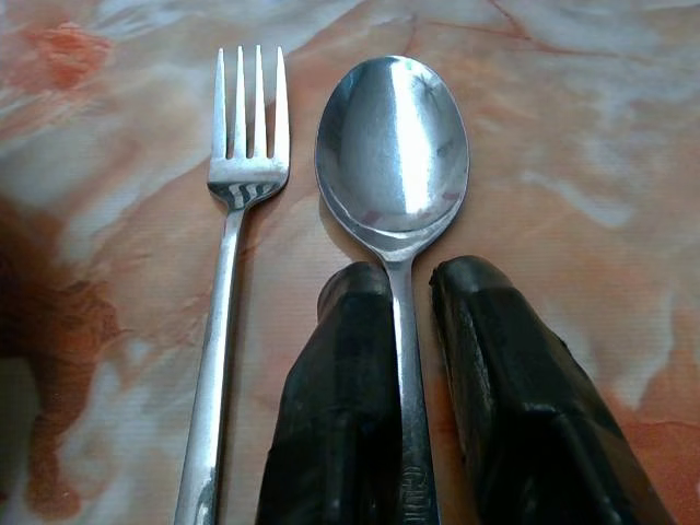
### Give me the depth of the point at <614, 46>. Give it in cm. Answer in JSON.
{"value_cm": 15.4}

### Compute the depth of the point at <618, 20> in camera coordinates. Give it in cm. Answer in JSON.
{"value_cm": 16.3}

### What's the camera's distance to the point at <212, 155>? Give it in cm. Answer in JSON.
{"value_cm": 13.0}

